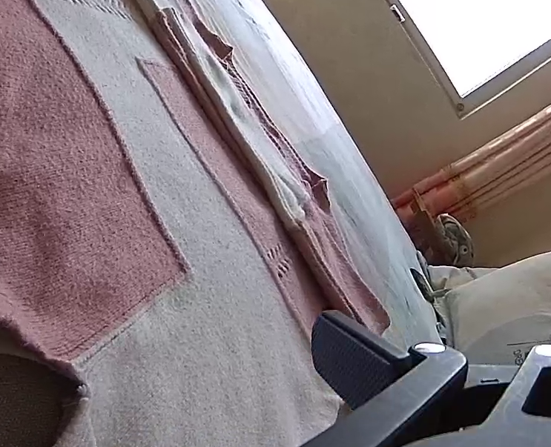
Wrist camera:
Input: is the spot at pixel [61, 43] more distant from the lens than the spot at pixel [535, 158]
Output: No.
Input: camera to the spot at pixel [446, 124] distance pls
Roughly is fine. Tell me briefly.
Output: Approximately 2.6 m.
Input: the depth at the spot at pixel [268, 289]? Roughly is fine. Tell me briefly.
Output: About 0.4 m from the camera.
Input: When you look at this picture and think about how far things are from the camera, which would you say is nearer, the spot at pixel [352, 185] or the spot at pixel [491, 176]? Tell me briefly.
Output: Looks like the spot at pixel [352, 185].
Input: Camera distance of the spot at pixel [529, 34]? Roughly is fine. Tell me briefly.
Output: The spot at pixel [529, 34] sits about 2.5 m away.
